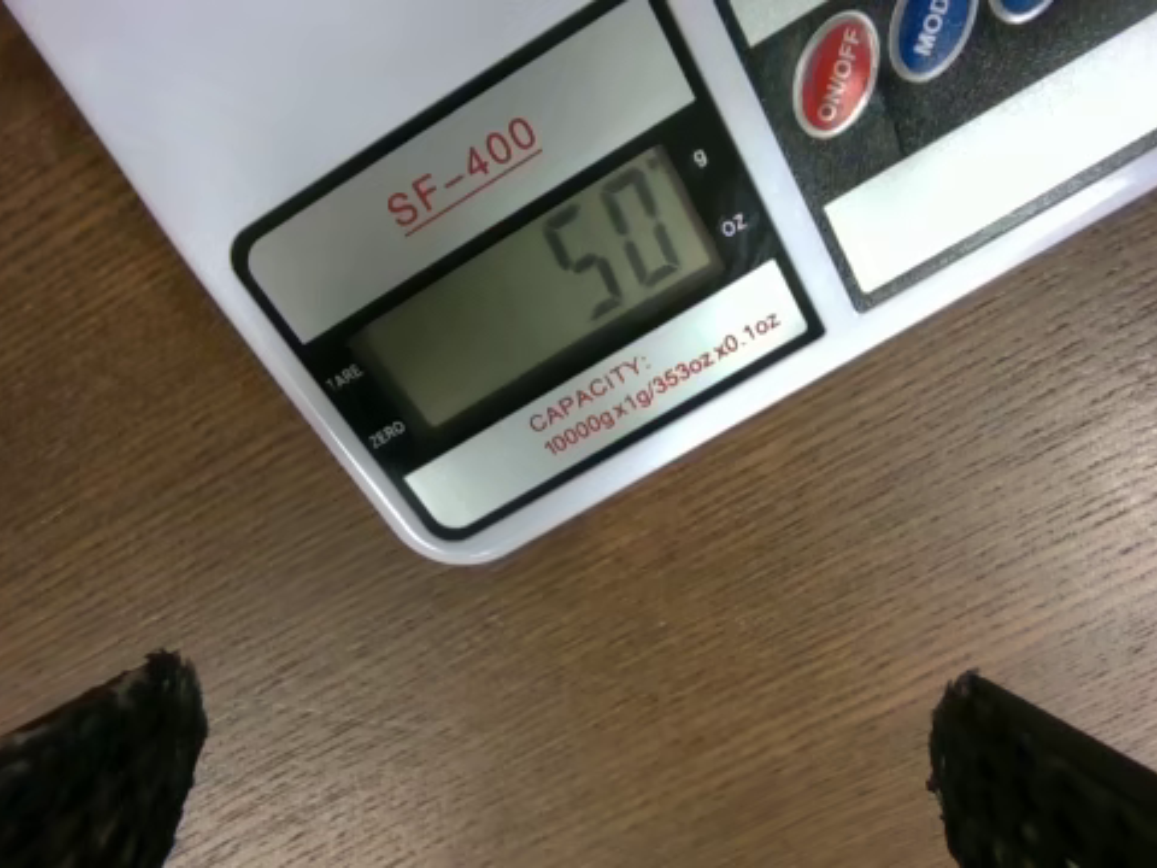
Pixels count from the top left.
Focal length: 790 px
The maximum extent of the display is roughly 5.0 cm.
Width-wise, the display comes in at 1.8 cm.
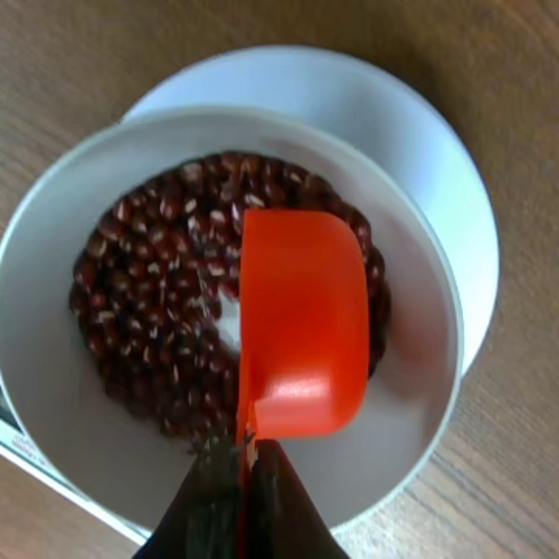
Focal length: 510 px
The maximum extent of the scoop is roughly 5.0 cm.
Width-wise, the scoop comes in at 2.7 cm.
